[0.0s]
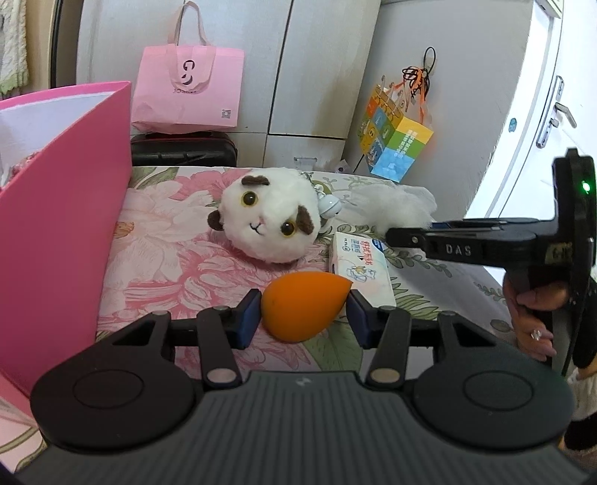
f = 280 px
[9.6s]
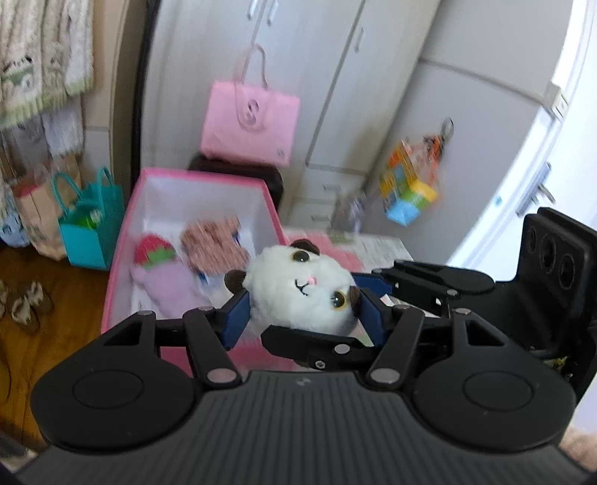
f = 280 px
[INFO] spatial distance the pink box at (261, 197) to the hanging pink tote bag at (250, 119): 548 mm
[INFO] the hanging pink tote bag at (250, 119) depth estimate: 893 mm
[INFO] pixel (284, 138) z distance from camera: 947 mm
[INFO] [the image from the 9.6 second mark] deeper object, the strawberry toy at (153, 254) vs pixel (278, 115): pixel (278, 115)
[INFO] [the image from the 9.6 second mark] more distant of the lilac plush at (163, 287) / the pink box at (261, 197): the pink box
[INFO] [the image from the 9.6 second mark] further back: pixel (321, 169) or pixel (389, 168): pixel (321, 169)
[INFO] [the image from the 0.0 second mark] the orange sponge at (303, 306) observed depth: 138 mm
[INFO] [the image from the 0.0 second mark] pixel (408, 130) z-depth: 662 mm
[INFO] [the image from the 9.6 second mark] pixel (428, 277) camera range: 200 mm
